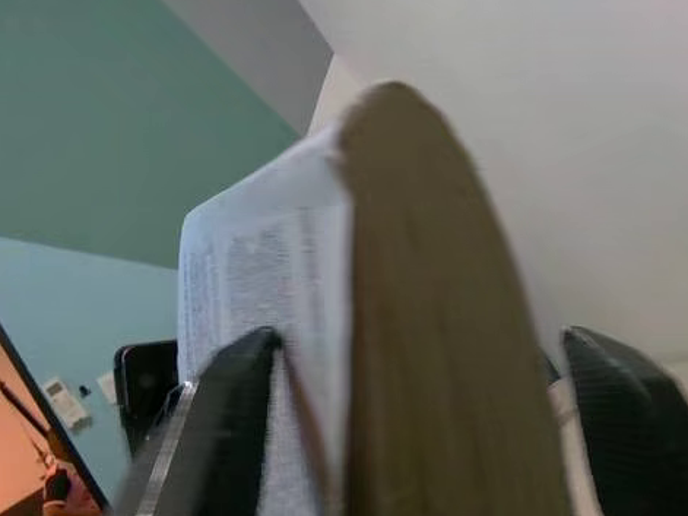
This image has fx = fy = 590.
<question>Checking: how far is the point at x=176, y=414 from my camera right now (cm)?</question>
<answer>The point at x=176, y=414 appears at a camera distance of 8.0 centimetres.</answer>
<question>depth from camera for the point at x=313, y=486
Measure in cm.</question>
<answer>Measured from the camera, the point at x=313, y=486 is 9.6 centimetres away.</answer>
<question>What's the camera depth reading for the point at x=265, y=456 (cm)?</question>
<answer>The range from the camera to the point at x=265, y=456 is 8.6 centimetres.</answer>
